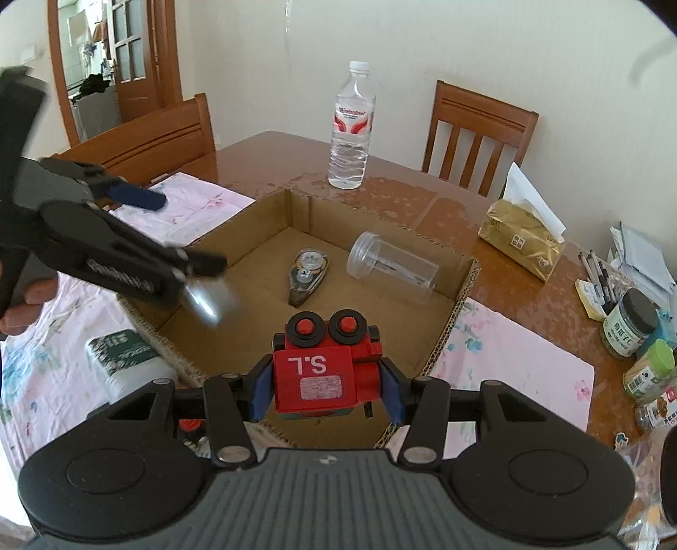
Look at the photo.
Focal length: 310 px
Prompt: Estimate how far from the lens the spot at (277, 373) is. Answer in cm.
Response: It's about 12.4cm away.

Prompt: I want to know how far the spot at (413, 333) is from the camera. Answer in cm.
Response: 30.2cm or so.

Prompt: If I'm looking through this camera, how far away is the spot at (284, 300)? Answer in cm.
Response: That's 32.7cm.

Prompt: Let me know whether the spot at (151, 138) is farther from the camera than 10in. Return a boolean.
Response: True

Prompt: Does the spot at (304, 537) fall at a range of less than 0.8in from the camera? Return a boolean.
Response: False

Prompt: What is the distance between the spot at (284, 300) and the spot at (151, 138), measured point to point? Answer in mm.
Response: roughly 526mm

